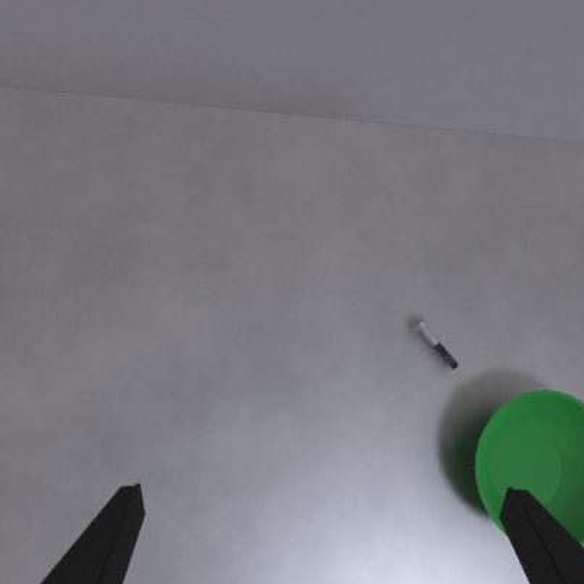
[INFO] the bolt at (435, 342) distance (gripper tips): 24.7 cm.
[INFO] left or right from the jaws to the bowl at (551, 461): Right.
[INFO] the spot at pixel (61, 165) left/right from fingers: Left: 15.8 cm.
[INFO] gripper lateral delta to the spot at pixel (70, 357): Left: 14.6 cm.
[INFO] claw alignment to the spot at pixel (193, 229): Left: 7.4 cm, then up: 0.6 cm.
